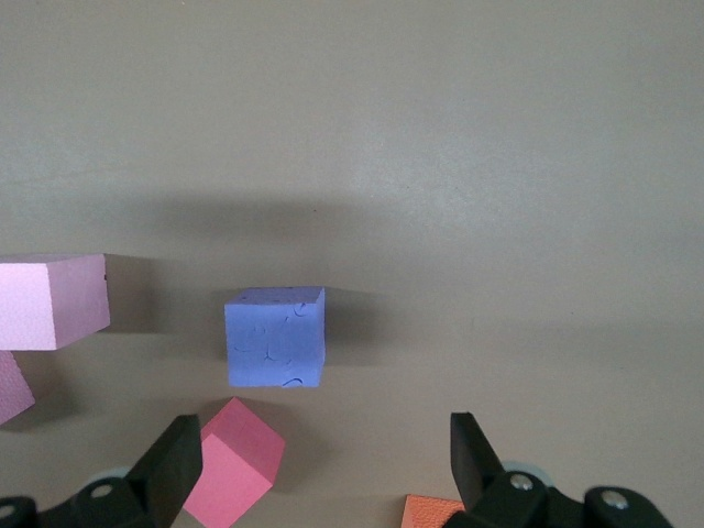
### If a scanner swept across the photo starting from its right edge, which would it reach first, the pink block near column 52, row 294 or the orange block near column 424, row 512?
the orange block

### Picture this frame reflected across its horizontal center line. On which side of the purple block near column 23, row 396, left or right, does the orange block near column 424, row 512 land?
right

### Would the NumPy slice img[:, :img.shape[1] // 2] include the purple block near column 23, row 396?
yes

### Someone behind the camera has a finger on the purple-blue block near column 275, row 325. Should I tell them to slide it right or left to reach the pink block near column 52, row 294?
left

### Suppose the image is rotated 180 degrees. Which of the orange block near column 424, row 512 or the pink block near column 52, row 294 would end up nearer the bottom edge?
the pink block

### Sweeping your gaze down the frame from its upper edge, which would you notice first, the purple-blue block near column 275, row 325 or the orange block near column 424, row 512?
the purple-blue block

